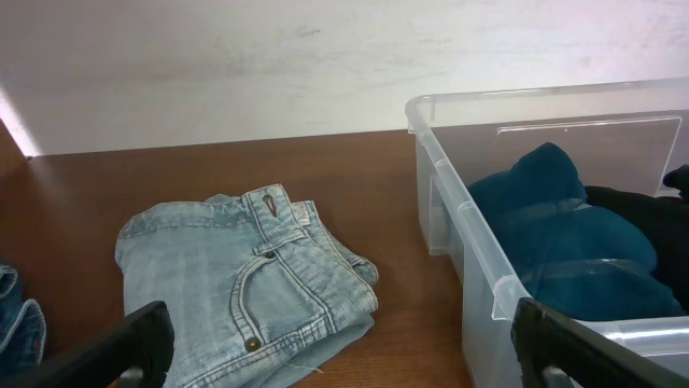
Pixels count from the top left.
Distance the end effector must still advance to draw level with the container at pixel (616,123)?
11 in

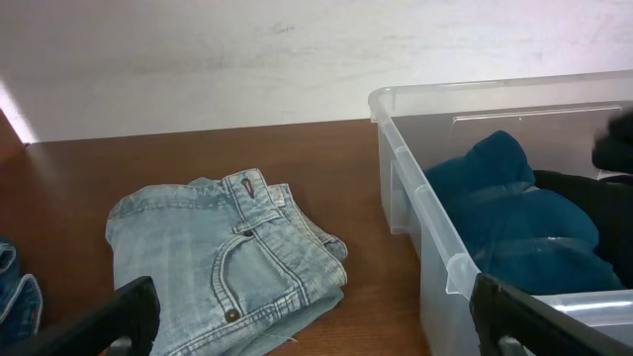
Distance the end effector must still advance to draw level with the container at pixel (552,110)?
11 in

